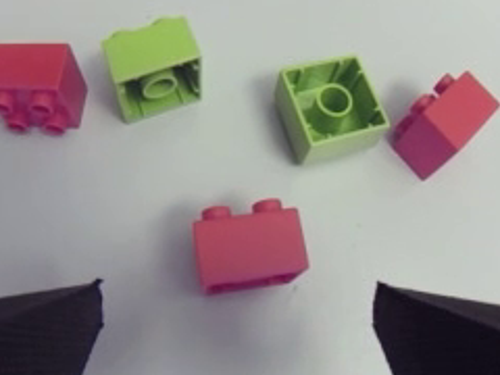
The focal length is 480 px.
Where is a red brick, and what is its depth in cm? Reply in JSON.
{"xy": [251, 246], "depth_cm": 13.5}
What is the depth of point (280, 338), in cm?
15.5
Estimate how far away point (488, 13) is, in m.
0.217
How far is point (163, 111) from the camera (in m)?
0.181
